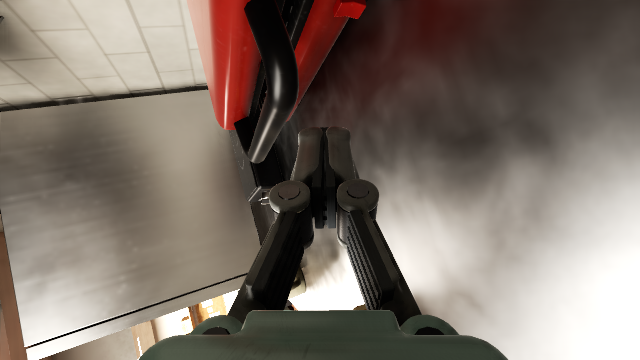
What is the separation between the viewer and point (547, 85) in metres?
0.127

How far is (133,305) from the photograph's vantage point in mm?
825

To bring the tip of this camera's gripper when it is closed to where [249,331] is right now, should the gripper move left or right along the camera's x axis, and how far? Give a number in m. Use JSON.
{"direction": "left", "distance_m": 0.017}

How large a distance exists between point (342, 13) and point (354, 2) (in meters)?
0.011

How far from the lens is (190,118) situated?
96.1 centimetres

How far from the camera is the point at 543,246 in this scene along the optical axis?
5.68 inches

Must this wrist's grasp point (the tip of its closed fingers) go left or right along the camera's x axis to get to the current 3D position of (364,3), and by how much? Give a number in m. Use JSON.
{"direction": "right", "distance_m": 0.029}

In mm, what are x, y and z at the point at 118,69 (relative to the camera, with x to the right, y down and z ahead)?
(-560, -307, 798)

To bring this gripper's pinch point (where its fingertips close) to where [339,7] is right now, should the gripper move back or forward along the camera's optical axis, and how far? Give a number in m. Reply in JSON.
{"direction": "forward", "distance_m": 0.062}

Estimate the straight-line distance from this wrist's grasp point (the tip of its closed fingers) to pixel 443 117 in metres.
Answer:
0.096

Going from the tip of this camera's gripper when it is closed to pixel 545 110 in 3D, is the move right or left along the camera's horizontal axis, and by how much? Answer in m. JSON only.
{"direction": "right", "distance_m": 0.100}

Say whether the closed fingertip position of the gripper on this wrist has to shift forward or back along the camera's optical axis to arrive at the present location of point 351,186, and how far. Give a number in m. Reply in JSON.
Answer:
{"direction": "back", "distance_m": 0.034}

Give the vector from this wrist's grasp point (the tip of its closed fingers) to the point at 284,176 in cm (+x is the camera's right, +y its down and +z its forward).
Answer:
(-7.8, 0.0, 47.9)

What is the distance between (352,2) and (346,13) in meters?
0.010

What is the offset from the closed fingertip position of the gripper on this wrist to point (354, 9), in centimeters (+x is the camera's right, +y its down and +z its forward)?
(2.2, -11.4, 6.8)

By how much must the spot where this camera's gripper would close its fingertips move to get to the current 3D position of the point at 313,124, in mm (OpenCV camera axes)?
(-11, -68, 258)

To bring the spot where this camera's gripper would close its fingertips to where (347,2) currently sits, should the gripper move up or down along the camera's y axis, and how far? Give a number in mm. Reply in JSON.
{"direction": "up", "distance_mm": 114}

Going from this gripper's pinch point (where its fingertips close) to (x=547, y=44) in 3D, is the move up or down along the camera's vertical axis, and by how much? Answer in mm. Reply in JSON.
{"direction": "up", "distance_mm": 51}

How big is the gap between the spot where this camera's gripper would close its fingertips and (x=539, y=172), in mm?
103

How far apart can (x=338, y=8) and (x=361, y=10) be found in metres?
0.018
